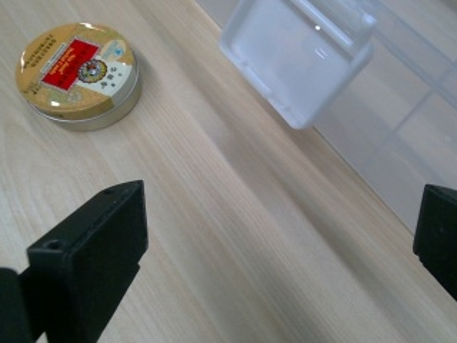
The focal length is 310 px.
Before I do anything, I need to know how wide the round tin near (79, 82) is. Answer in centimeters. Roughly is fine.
7 cm
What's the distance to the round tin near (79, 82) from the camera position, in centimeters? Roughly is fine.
It's roughly 19 cm from the lens.
